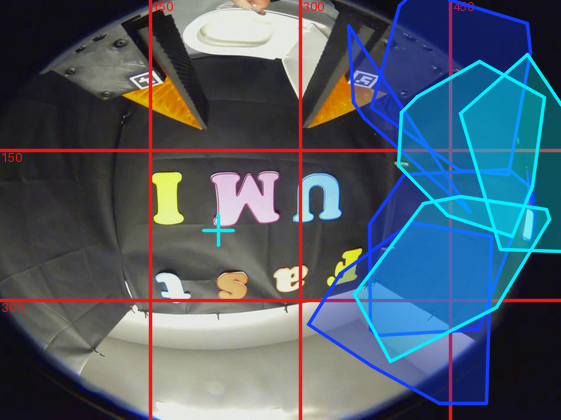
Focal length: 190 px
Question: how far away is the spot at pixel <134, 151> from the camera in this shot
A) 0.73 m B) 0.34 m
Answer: A

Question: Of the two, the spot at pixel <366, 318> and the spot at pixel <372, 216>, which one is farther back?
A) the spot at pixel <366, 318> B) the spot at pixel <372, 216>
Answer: A

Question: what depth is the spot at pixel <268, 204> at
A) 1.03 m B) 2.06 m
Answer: A

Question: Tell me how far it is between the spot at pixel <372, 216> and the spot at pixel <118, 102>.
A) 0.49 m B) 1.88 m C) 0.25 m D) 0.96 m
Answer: B

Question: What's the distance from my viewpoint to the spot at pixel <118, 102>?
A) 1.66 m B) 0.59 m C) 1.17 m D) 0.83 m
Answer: B

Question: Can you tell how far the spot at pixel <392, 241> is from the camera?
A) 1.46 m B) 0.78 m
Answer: A

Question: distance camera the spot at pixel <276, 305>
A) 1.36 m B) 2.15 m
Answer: A

